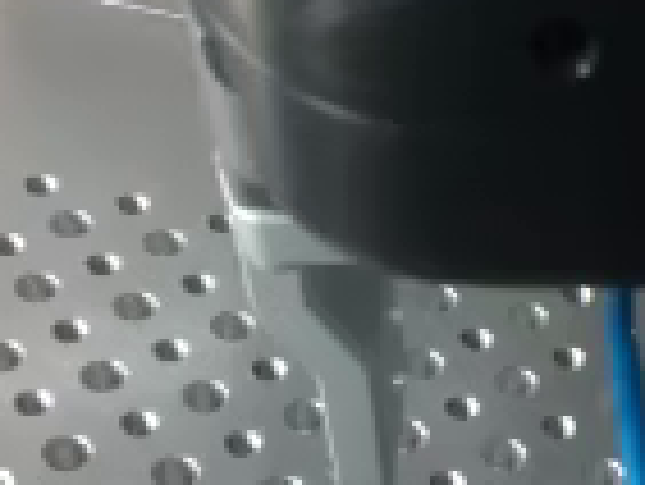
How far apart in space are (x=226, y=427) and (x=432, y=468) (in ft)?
0.133

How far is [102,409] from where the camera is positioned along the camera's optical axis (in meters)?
0.275

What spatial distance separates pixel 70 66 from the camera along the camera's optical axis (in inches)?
13.93

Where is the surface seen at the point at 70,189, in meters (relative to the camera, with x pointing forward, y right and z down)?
(0.321, -0.054, -0.011)

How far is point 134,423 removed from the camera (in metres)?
0.275

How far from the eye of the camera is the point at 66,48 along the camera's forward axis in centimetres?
35.9

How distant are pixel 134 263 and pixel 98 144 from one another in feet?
0.132

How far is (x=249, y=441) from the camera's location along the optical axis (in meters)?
0.273

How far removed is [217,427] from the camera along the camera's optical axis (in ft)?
0.895

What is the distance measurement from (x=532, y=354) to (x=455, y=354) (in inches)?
0.66

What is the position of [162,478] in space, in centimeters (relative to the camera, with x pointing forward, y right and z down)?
(26.6, -3.0, 4.4)

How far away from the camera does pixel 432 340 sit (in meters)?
0.293

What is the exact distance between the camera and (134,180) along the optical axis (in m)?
0.324

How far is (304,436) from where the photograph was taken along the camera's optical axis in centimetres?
27.2

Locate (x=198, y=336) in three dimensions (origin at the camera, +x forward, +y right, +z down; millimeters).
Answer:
(290, -25, 19)
